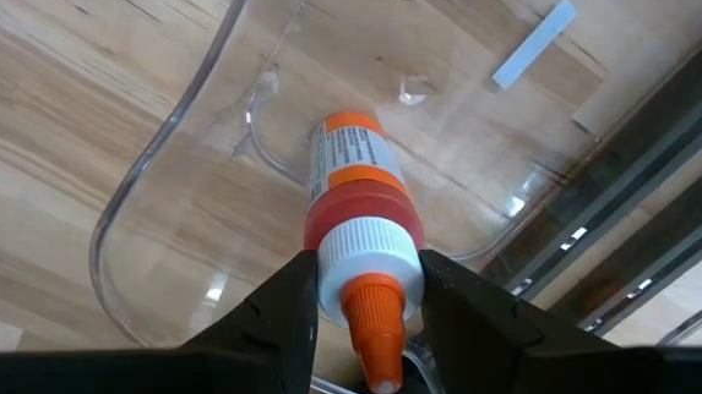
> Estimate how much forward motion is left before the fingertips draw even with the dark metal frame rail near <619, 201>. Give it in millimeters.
76 mm.
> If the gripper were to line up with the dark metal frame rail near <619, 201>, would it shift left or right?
Right.
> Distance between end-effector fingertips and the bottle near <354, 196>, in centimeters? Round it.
2 cm.
